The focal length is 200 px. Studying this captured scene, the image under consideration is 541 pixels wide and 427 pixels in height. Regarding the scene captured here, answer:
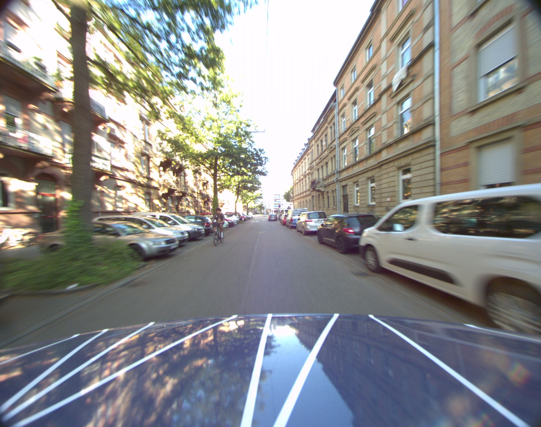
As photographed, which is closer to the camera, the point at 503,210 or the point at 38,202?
the point at 503,210

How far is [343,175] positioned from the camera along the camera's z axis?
64.8ft

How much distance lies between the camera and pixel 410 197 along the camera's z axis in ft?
37.1

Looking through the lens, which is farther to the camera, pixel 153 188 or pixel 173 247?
pixel 153 188

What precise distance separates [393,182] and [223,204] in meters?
49.0

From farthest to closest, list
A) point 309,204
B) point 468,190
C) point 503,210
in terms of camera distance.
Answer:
point 309,204, point 468,190, point 503,210

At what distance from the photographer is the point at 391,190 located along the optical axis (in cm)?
1216

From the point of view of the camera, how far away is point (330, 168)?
2312 centimetres

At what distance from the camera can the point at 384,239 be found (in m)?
4.18

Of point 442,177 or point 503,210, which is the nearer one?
point 503,210

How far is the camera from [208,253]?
8858 mm

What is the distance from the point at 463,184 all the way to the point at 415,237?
6985mm

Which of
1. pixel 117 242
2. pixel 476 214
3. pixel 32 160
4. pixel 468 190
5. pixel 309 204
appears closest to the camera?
pixel 476 214

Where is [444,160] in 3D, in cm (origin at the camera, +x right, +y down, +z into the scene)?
(766, -233, 871)

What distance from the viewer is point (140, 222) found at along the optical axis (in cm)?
909

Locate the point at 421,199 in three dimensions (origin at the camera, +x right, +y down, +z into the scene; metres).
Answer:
(7.52, -0.70, 9.83)

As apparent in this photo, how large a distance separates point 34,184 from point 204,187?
99.3 feet

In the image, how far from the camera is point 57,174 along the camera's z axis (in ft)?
37.5

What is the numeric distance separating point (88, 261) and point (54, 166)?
10466 mm

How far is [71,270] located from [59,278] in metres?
0.35

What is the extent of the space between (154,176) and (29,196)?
1197 cm

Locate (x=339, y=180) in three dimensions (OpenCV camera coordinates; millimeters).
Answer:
(7066, -3366, 20269)

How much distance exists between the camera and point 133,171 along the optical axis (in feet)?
58.6
